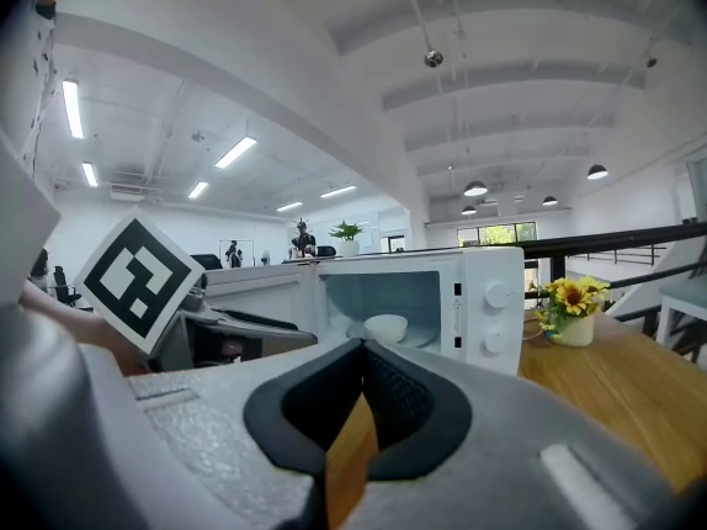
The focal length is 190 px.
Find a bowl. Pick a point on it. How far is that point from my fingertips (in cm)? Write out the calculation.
Where the fingertips would meet: at (354, 337), depth ≈ 10.7 cm
Bowl: at (384, 329), depth ≈ 39.4 cm
Forward = object depth − fingertip depth = 39.4 − 10.7 = 28.7 cm
Right of the fingertips ≈ 4.9 cm
Down from the fingertips ≈ 12.3 cm
Straight-line distance = √(forward² + right² + down²) = √(28.7² + 4.9² + 12.3²) = 31.6 cm
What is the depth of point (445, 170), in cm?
458.2
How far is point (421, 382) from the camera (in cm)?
6.1
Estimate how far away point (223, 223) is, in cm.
504.7
